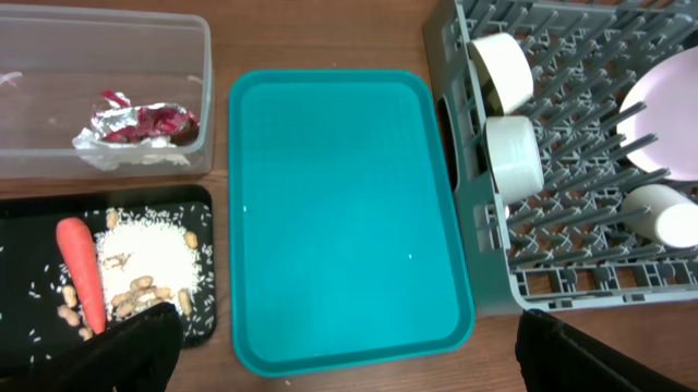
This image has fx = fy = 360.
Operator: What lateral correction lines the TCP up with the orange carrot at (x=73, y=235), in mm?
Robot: In the left-right direction, the orange carrot at (x=73, y=235) is displaced from the claw by 315 millimeters to the left.
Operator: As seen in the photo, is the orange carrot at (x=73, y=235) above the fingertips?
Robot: Yes.
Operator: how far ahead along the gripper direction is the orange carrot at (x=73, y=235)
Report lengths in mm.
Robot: Looking down the gripper's axis, the fingertips are behind the orange carrot at (x=73, y=235) by 267 millimeters.
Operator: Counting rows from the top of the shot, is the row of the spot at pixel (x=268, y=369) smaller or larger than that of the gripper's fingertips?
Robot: The row number is larger for the spot at pixel (x=268, y=369).
